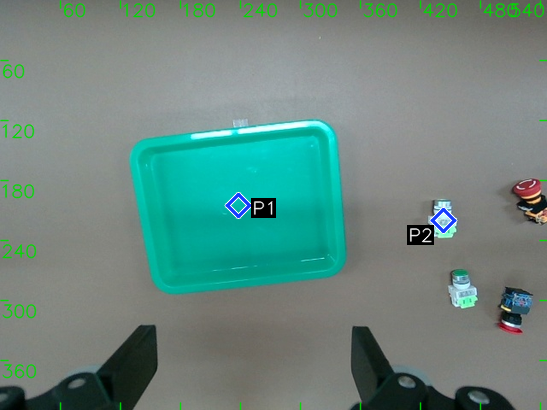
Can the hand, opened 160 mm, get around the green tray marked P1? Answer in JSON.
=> {"value": false}
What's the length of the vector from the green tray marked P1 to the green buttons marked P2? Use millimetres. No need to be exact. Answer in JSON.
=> {"value_mm": 348}
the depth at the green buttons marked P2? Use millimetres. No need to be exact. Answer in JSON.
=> {"value_mm": 558}
